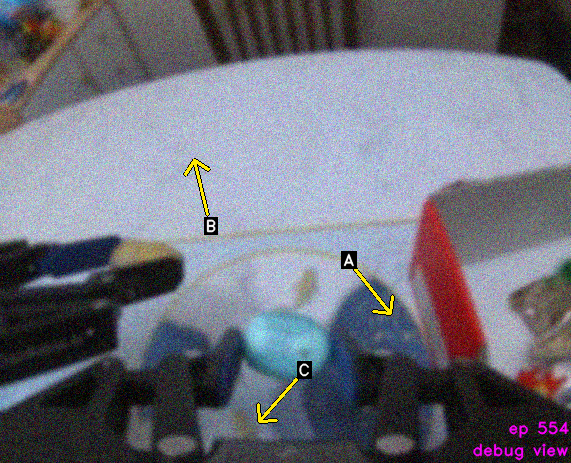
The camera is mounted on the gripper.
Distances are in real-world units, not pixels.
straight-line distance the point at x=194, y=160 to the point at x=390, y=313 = 11 in
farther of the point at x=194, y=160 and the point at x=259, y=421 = the point at x=194, y=160
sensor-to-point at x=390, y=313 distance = 11 in
